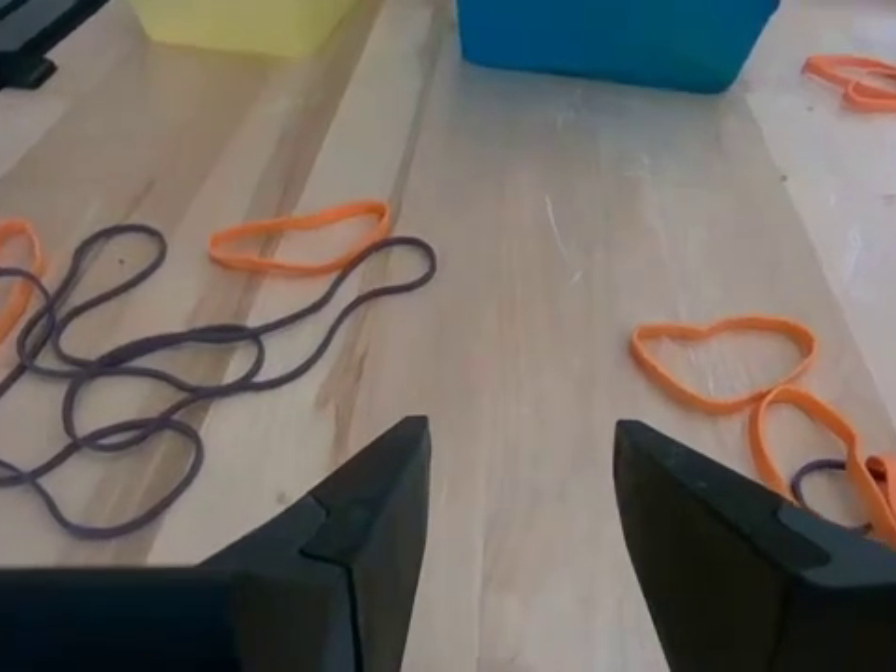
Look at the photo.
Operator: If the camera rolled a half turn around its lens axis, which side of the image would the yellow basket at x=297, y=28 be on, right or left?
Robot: Right
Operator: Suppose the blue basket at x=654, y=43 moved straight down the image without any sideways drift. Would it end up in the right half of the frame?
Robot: Yes
